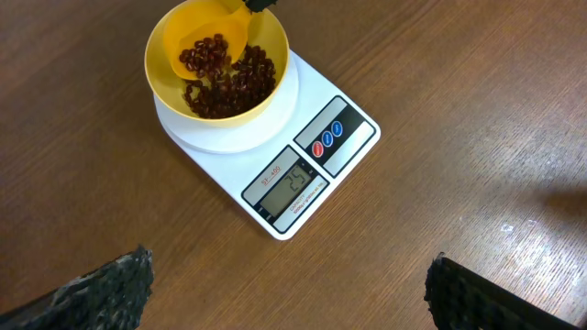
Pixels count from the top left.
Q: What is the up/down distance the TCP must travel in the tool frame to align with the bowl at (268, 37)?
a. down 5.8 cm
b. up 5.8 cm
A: b
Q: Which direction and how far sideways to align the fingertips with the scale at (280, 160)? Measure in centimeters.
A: left 1.3 cm
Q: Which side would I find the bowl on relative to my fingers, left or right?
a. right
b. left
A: b
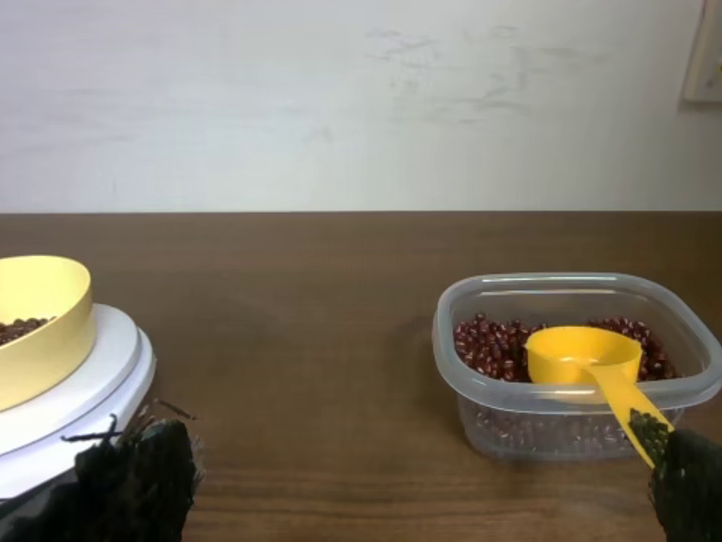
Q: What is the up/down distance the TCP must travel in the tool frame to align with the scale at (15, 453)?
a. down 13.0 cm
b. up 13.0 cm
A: a
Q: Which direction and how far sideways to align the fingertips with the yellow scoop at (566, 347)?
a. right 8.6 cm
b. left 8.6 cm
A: a
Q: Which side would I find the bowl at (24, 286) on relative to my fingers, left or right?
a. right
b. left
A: b
